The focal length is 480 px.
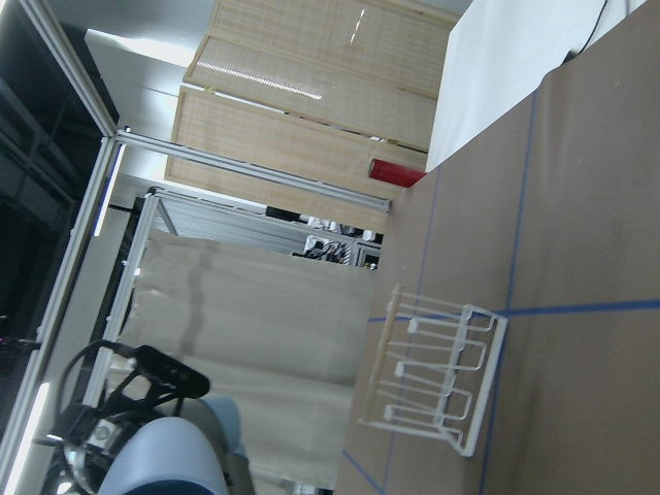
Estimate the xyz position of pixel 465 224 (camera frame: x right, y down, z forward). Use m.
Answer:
(0.285, -0.045, 1.003)

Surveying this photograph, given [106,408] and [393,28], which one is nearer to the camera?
[106,408]

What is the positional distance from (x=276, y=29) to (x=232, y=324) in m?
1.243

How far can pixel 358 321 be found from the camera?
6.830 feet

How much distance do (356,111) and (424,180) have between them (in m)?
0.760

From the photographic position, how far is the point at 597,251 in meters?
0.607

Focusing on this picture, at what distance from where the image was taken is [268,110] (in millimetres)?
1911

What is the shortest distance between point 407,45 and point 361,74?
24.4cm

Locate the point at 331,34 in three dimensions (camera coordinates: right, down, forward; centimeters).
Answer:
(0.5, -88.3, 198.8)

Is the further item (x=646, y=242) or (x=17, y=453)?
(x=17, y=453)

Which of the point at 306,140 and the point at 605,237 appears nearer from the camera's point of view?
the point at 605,237

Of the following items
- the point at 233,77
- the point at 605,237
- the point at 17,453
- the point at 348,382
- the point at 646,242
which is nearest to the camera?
the point at 646,242

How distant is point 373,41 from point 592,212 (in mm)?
1606

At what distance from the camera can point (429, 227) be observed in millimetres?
1205

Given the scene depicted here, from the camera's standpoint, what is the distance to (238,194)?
2.035 meters

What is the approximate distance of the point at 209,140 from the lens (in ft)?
6.400

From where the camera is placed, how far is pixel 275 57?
76.76 inches

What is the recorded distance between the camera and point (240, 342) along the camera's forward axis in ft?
6.554

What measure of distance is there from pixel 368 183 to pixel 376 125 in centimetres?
23.9

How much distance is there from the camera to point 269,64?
1941mm

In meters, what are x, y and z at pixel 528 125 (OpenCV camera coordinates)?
(0.352, -0.214, 0.845)

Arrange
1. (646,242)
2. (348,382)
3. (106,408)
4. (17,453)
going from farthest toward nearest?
(348,382) > (17,453) > (646,242) > (106,408)

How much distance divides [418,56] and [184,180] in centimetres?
112.7
